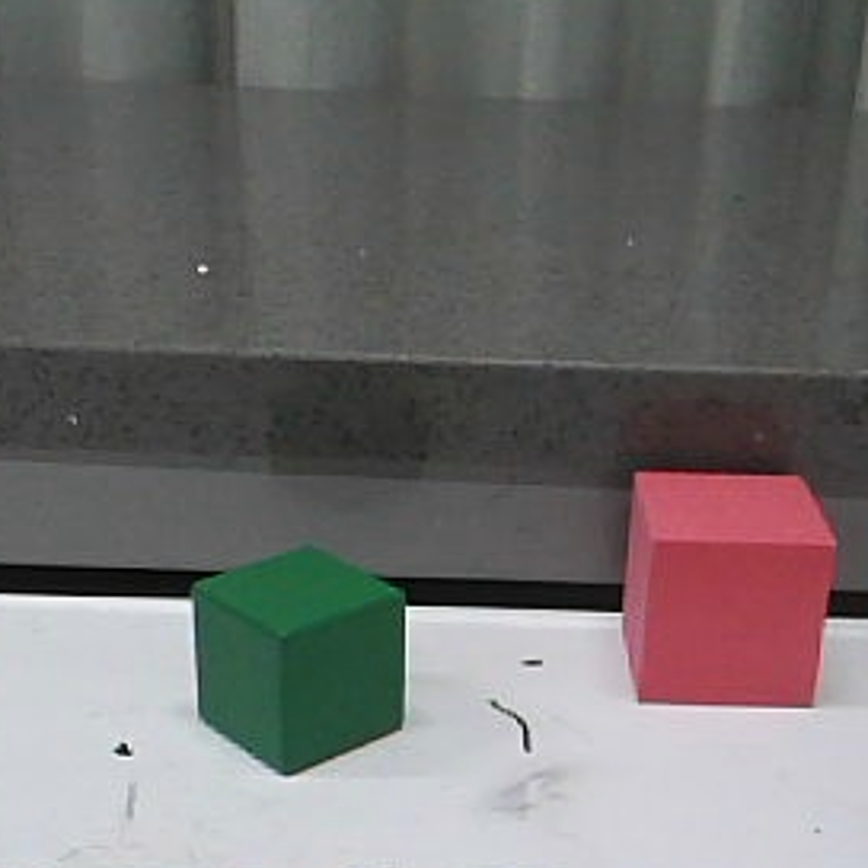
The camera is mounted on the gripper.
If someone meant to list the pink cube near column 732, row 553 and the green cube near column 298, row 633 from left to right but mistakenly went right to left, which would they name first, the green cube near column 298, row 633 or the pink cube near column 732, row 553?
The pink cube

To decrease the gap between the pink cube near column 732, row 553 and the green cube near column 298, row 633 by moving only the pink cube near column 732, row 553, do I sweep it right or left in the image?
Left

